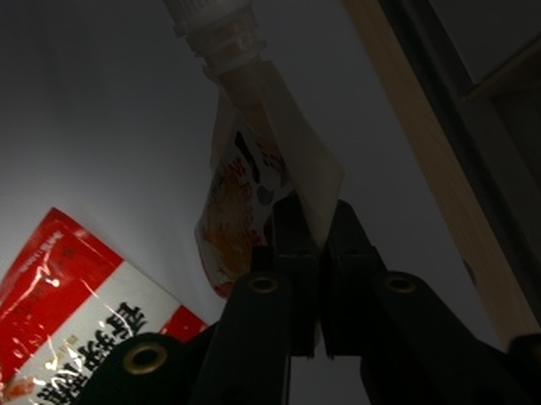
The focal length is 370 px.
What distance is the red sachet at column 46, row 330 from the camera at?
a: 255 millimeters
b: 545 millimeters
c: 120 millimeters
a
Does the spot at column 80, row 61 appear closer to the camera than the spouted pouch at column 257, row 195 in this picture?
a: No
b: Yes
a
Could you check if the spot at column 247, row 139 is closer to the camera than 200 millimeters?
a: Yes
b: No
a
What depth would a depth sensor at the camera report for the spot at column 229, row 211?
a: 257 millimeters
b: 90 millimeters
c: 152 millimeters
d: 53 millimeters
c
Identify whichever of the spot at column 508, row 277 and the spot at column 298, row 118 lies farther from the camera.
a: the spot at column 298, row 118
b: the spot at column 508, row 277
b
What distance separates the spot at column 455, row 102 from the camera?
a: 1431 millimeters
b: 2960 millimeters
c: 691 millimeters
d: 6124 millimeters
a
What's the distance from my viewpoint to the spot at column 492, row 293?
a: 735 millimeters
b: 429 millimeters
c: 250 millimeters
b
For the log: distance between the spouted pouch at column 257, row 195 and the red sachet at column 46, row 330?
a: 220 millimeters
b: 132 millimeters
a
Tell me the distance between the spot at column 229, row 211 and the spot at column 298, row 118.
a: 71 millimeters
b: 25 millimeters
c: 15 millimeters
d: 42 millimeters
a
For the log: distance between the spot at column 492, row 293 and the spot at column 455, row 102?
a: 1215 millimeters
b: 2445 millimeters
a
